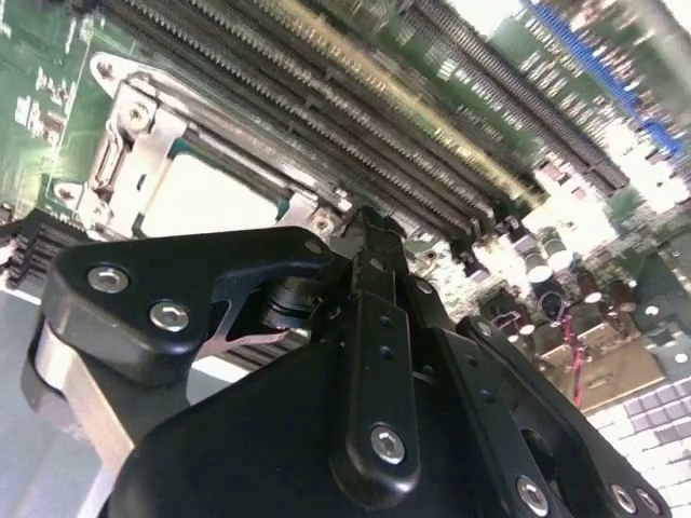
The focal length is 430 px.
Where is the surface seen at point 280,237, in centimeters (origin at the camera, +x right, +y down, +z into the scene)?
(-1.6, -0.5, 10.9)

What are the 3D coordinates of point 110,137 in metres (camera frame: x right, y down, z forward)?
(-0.075, -0.038, 0.136)

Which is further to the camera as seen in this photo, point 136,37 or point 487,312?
point 487,312

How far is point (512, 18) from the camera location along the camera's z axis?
0.365 feet

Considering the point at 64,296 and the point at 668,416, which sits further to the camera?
the point at 668,416

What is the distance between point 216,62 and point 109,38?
0.031m

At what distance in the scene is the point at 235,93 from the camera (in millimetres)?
127

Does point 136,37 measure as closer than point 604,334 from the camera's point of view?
Yes

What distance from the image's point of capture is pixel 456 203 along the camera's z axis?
0.148 metres

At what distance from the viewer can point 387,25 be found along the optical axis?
11.4 centimetres

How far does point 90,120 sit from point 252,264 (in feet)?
0.294

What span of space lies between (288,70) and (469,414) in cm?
10.1

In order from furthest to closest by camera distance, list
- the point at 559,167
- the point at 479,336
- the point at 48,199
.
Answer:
the point at 48,199 > the point at 559,167 > the point at 479,336

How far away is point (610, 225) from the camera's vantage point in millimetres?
154

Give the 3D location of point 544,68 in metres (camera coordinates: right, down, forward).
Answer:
(0.056, -0.053, 0.119)

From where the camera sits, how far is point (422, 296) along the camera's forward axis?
119 millimetres

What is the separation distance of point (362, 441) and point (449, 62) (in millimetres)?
102

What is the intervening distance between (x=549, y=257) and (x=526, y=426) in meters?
0.079

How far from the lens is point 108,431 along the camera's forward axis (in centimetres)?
6.4

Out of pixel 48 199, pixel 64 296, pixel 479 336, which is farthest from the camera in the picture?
pixel 48 199

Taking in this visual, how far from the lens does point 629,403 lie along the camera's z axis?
0.161 metres

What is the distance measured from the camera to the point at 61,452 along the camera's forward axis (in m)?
0.164
